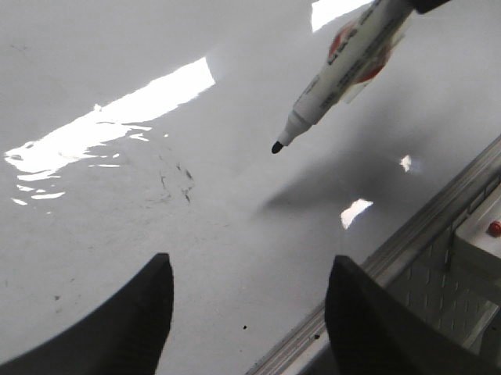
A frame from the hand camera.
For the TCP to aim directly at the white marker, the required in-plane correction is 5.0 centimetres right and 6.3 centimetres up.
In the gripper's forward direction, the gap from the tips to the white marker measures 8.2 centimetres.
